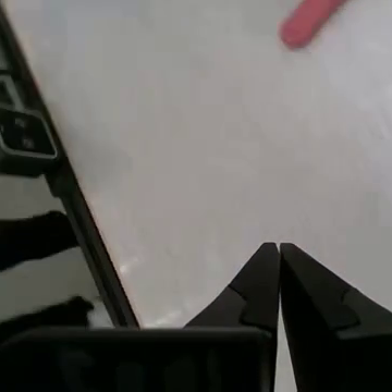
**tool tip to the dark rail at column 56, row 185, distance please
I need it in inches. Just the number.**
10

